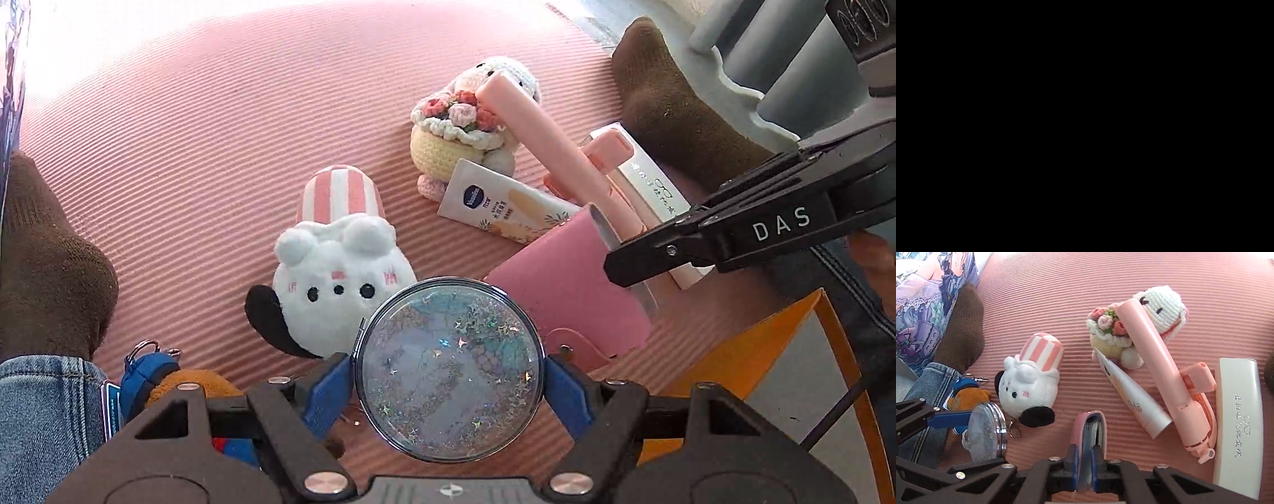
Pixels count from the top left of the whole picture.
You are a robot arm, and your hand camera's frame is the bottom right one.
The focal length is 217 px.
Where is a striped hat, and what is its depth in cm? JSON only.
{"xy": [1042, 352], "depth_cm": 25.3}
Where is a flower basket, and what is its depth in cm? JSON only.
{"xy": [1106, 322], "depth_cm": 21.9}
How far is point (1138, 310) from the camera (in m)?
0.192
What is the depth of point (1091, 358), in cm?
29.4
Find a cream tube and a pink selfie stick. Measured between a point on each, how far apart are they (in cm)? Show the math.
Cream tube: at (1136, 401), depth ≈ 21.2 cm
Pink selfie stick: at (1162, 372), depth ≈ 19.5 cm
Difference across the image ≈ 3.5 cm
Depth difference = 21.2 - 19.5 = 1.7 cm
Total distance = √(difference across the image² + depth difference²) = √(3.5² + 1.7²) = 3.9 cm
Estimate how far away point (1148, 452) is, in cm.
23.3
